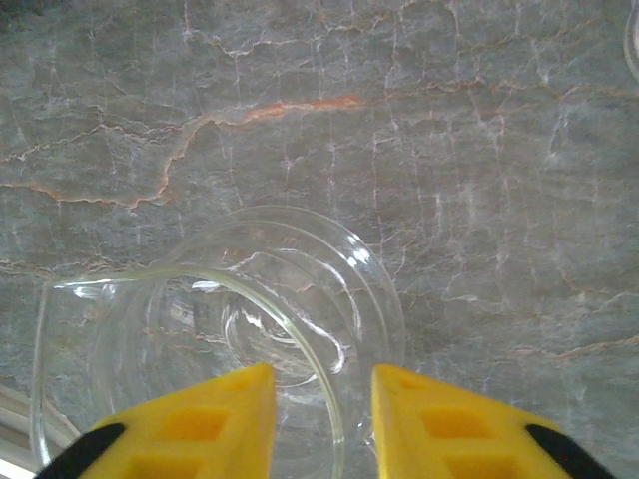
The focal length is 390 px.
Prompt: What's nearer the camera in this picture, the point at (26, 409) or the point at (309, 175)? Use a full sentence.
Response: Comparing the point at (26, 409) and the point at (309, 175), the smaller distance from the camera belongs to the point at (309, 175).

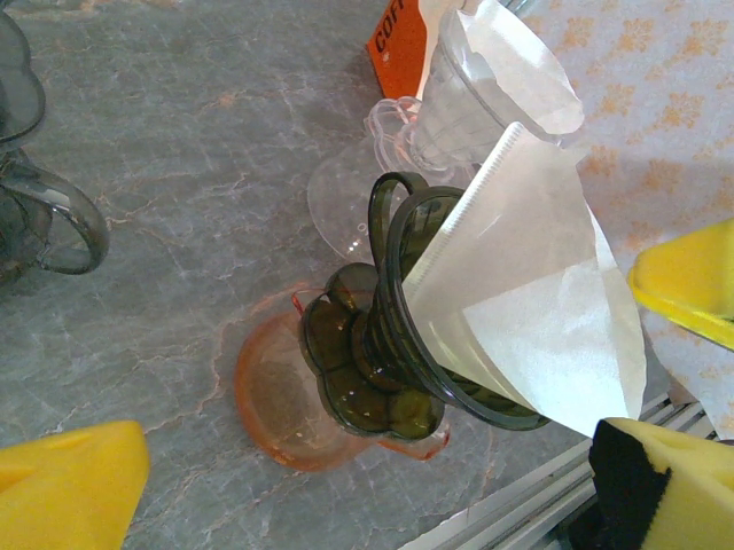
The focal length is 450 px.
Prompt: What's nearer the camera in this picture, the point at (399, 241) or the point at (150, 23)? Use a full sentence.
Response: Comparing the point at (399, 241) and the point at (150, 23), the smaller distance from the camera belongs to the point at (399, 241).

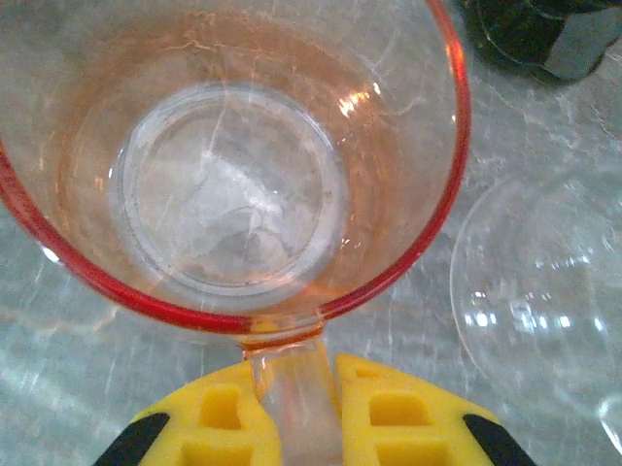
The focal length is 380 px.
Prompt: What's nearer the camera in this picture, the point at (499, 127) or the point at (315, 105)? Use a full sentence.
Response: Comparing the point at (499, 127) and the point at (315, 105), the smaller distance from the camera belongs to the point at (315, 105).

